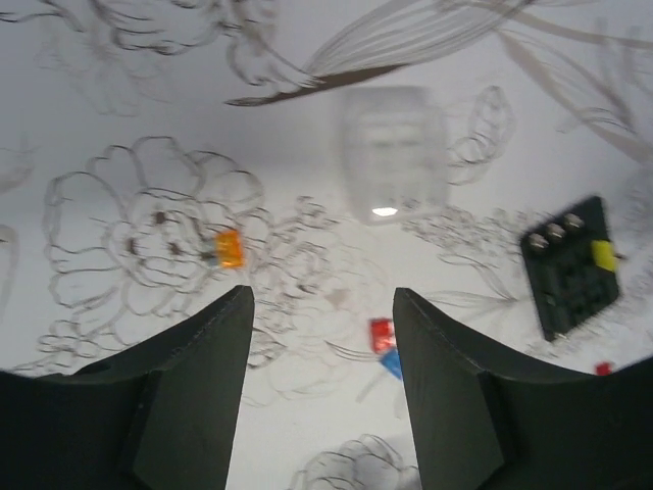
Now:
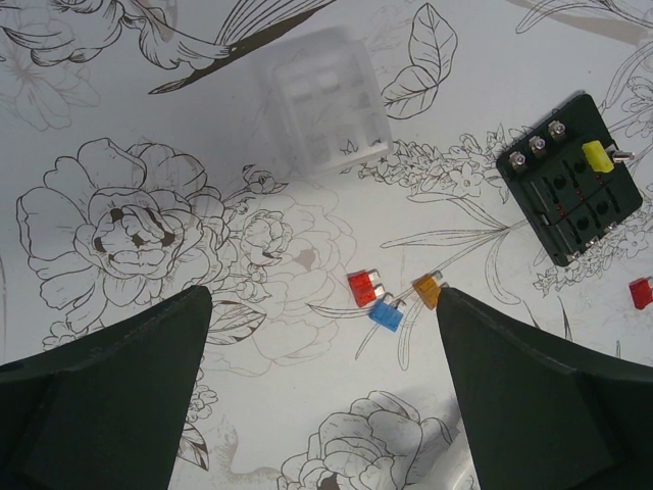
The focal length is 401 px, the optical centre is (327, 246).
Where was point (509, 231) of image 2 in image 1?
[515, 303]
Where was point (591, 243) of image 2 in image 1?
[576, 325]
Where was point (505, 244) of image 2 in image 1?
[509, 314]
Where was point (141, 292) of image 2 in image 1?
[164, 303]
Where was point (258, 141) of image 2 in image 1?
[320, 175]
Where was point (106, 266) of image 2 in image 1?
[133, 270]
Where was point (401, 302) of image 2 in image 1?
hidden
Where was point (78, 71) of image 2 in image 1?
[158, 63]
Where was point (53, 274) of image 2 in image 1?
[72, 268]
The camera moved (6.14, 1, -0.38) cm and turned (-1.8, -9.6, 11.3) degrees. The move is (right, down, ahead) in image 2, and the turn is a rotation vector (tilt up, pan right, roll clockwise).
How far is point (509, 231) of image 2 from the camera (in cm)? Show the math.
Same point in image 1: (515, 303)
Lens distortion: small
With the camera's turn undone = (515, 303) rotated by (1.8, 9.6, -11.3) degrees = (611, 247)
Parallax in x = 611 - 509 = 102 px
Pixels from centre = 611 - 327 = 284 px
Depth = (focal length * move right - pixels from centre * move ahead) / parallax = (401 * 6.14 - 284 * (-0.38)) / 102 = (2462.14 - (-107.92)) / 102 = 2570.06 / 102 = 25.2 cm
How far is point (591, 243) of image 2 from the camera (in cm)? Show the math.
Same point in image 1: (576, 325)
Lens distortion: small
With the camera's turn undone = (576, 325) rotated by (1.8, 9.6, -11.3) degrees = (691, 258)
Parallax in x = 691 - 591 = 100 px
Pixels from centre = 691 - 327 = 364 px
Depth = (focal length * move right - pixels from centre * move ahead) / parallax = (401 * 6.14 - 364 * (-0.38)) / 100 = (2462.14 - (-138.32)) / 100 = 2600.46 / 100 = 26.0 cm
